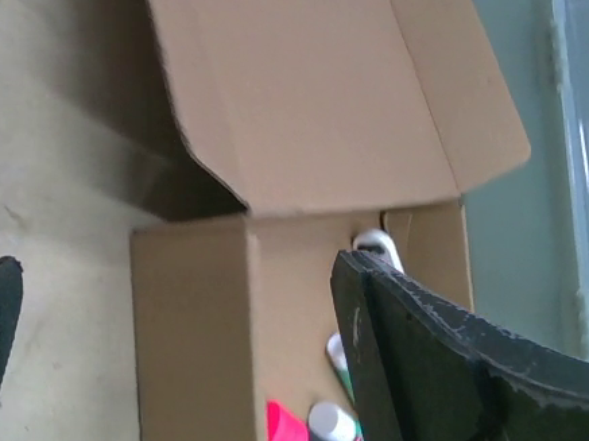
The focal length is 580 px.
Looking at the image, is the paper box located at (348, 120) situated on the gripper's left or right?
Right
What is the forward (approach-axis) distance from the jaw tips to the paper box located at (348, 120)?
Approx. 5.5 in
